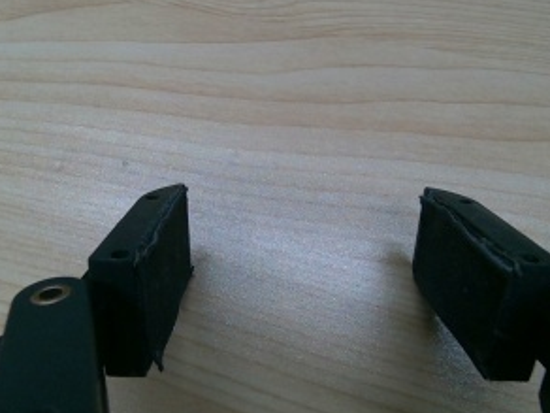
Please tell me the depth of point column 194, row 87 as seen from the camera. 13.8 cm
Estimate the true distance between point column 471, row 247 and point column 6, row 63. 15.8 cm
Checking: how far is point column 360, row 379 from my camera right now? 9.5 cm
